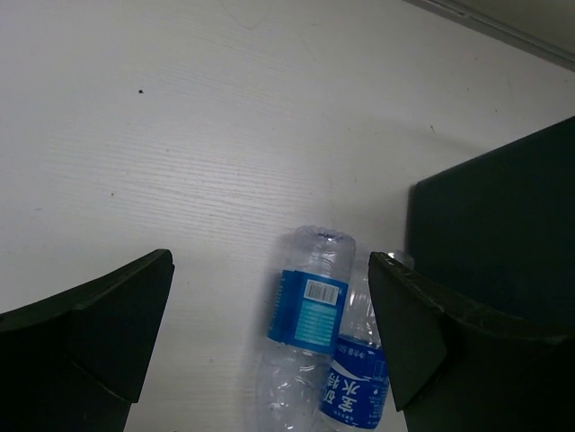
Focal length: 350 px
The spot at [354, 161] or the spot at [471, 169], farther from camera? The spot at [354, 161].
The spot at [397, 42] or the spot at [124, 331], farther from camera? The spot at [397, 42].
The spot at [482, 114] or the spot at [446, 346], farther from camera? The spot at [482, 114].
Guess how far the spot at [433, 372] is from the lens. Around 8.5 cm.
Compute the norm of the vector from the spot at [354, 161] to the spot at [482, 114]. Around 22.7 cm.
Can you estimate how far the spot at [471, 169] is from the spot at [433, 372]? Around 30.6 cm.
